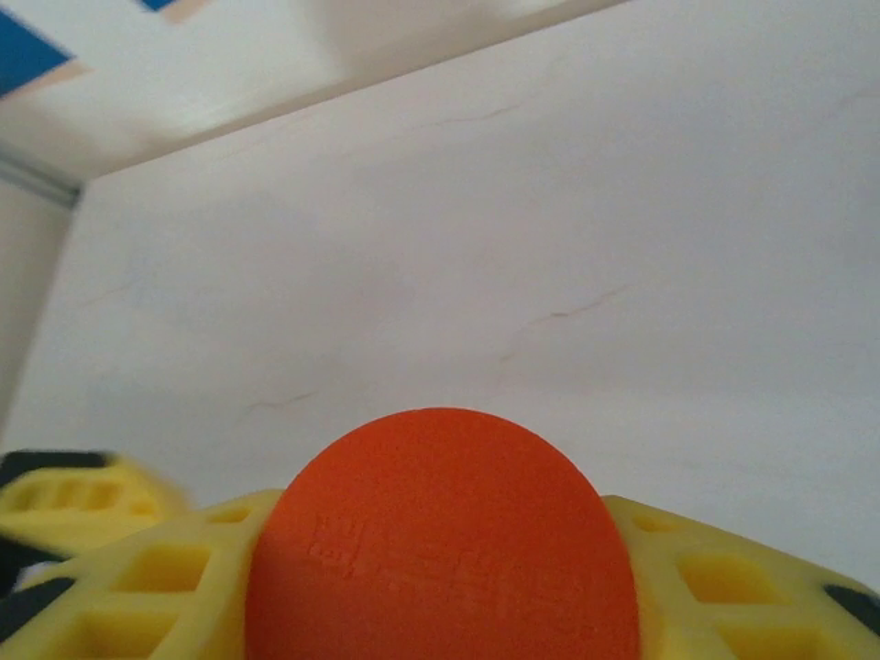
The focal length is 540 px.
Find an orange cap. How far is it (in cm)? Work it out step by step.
Pixel: (437, 535)
Edges: (261, 534), (618, 534)
Span in pixels = 618 − 261 = 357 px
True span ≈ 4.7 cm
Distance = focal length × true span ÷ span in pixels = 540 × 4.7 ÷ 357 = 7.1 cm
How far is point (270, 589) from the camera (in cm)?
6.7
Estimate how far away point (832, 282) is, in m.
0.262
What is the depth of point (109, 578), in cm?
6.4
